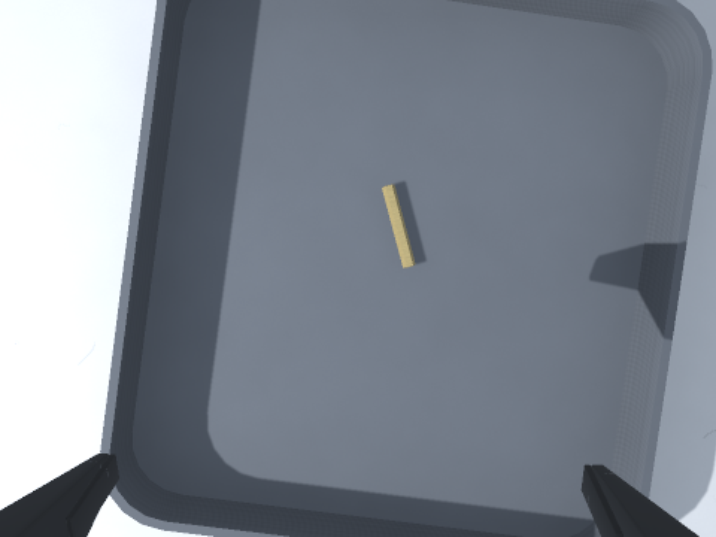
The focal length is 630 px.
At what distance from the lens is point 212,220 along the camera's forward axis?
253mm

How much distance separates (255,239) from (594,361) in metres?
0.147

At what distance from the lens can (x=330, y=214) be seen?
0.835 feet

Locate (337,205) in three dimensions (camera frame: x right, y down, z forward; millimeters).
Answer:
(-8, -26, 255)

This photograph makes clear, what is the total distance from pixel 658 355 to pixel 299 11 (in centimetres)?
19.2

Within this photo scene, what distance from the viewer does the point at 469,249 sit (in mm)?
257

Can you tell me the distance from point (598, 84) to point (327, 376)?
0.161 m

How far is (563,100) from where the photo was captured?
0.256 meters

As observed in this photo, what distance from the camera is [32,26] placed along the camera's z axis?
0.826 feet

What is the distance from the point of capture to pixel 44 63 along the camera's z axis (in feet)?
0.828

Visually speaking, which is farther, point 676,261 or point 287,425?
point 287,425

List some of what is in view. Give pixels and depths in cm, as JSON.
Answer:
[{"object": "tray", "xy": [316, 300], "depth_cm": 25.5}]

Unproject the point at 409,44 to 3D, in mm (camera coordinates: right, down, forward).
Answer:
(21, -90, 254)

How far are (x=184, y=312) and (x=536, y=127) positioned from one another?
0.526ft

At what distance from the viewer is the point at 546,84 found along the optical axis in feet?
0.839

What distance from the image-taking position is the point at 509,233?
257 millimetres

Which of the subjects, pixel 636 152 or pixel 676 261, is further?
pixel 636 152
